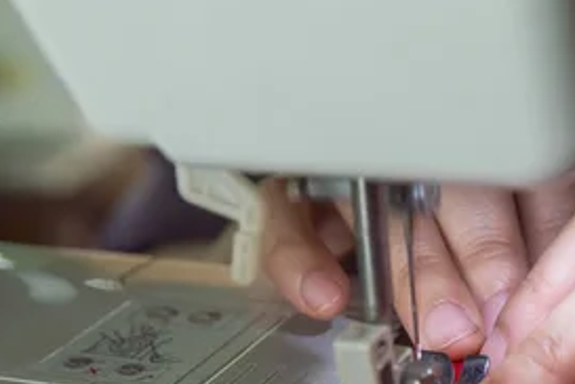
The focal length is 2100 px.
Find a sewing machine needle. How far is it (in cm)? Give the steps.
Location: (411, 283)
Endpoints: (409, 209), (415, 357)
Size in the image = sqrt((415 - 409)**2 + (357 - 209)**2) = 148 px
Actual size ~ 2.6 cm
Distance = focal length * actual size / size in the image = 2100 * 2.6 / 148 = 36.9 cm
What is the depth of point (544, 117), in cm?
32.9
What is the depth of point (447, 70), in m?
0.330
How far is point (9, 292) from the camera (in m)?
0.478
